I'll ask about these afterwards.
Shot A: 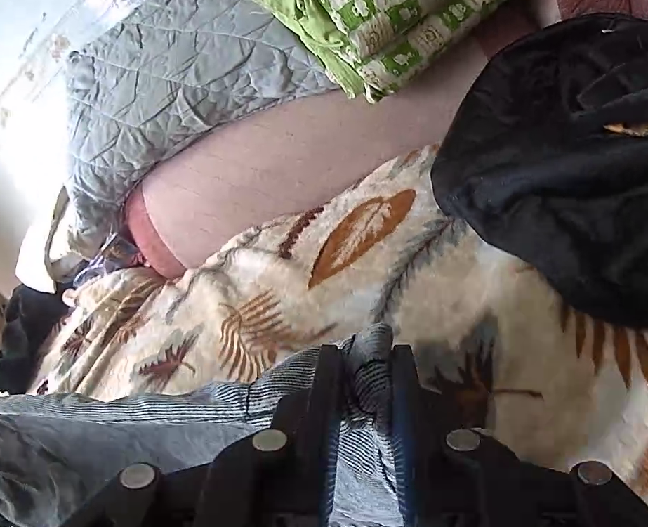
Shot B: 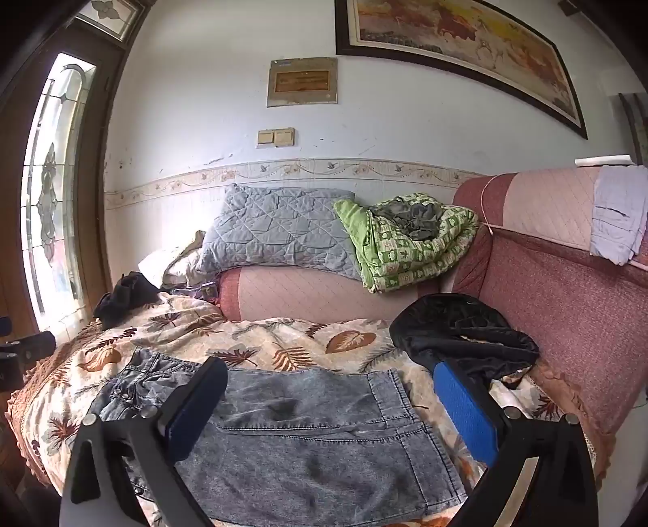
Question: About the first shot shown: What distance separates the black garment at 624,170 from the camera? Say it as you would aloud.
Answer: Two hundred eighty-eight millimetres.

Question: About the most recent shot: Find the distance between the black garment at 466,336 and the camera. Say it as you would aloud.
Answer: Five hundred seventy-seven millimetres.

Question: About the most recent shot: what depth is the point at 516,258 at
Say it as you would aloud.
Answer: Six hundred forty-six millimetres.

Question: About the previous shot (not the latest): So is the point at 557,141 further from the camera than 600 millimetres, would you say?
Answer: No.

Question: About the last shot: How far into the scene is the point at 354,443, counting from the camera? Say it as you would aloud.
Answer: Three hundred forty millimetres.

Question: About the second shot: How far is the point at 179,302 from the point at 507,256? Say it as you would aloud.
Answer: One thousand one hundred ninety millimetres.

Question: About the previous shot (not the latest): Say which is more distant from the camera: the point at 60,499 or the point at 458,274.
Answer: The point at 458,274.

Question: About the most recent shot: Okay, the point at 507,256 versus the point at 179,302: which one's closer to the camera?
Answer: The point at 507,256.

